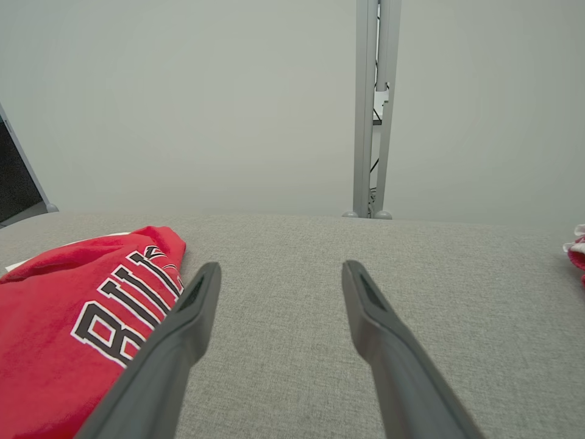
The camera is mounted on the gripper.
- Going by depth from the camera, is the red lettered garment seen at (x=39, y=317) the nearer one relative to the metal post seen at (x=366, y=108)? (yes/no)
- Yes
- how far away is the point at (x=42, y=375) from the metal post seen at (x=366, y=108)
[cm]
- 61.3 cm
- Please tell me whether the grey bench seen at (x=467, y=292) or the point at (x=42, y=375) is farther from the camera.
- The grey bench seen at (x=467, y=292)
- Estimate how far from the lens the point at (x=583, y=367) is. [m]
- 0.180 m
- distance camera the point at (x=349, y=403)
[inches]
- 6.6 in
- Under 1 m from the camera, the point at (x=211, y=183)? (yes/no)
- Yes
